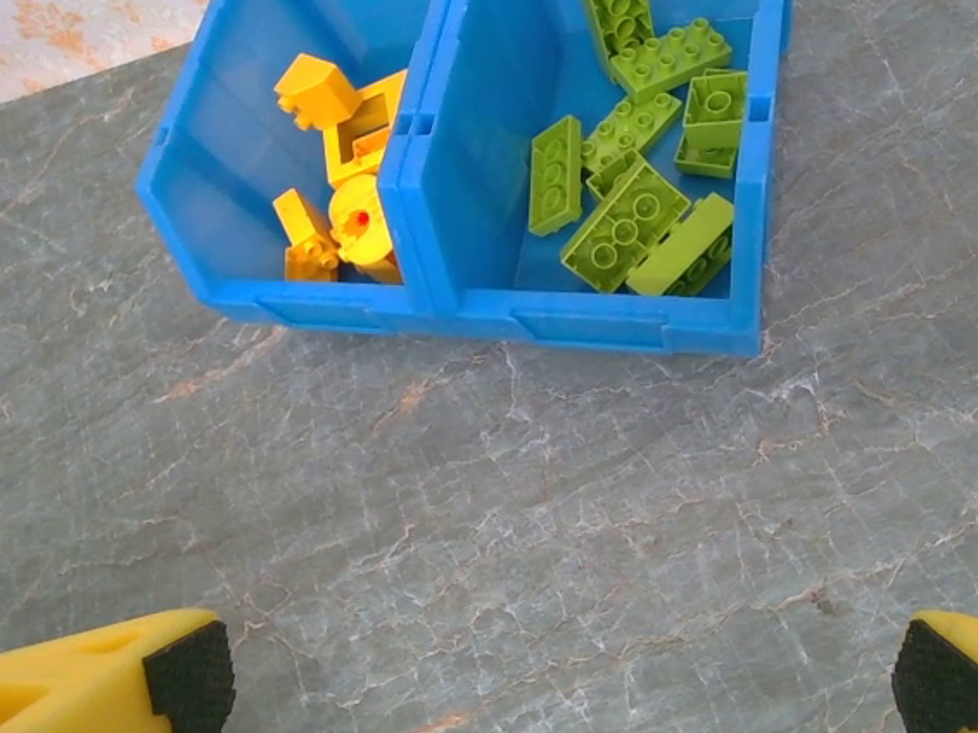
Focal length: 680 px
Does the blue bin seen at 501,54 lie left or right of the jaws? Left.
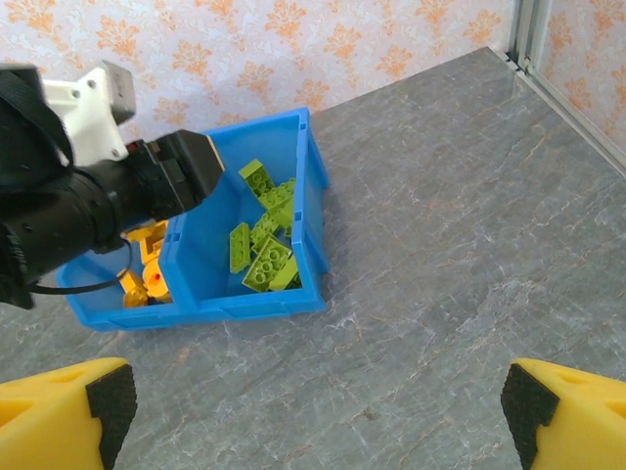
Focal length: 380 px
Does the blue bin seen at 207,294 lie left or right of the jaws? Left.
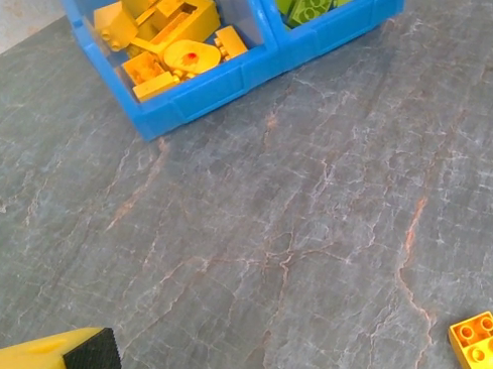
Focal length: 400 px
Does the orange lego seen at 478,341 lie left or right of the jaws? Right.
